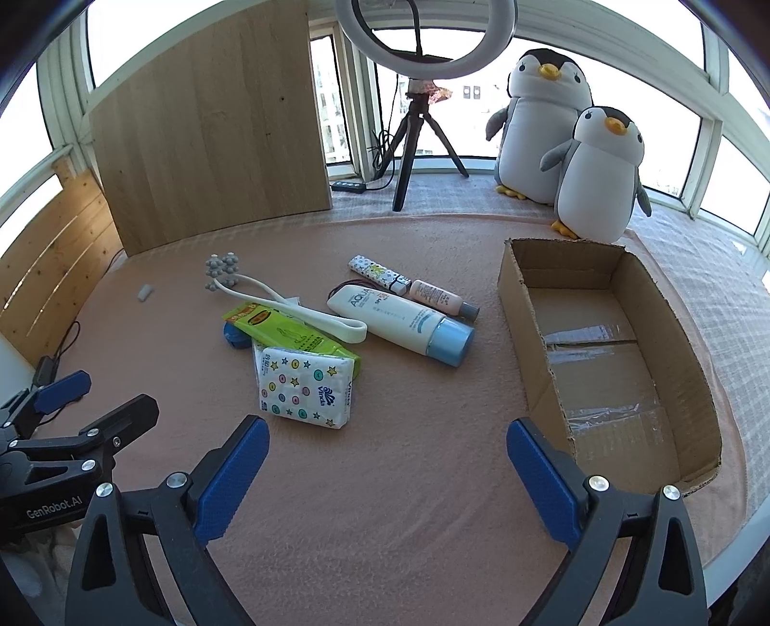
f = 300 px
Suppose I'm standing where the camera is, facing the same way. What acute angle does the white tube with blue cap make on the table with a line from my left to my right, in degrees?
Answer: about 32°
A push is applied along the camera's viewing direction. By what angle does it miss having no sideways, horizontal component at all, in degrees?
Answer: about 42°
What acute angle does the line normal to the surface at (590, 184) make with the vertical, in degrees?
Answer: about 80°
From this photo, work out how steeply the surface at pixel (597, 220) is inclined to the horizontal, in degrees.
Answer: about 89°
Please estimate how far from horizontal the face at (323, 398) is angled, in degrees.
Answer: about 41°
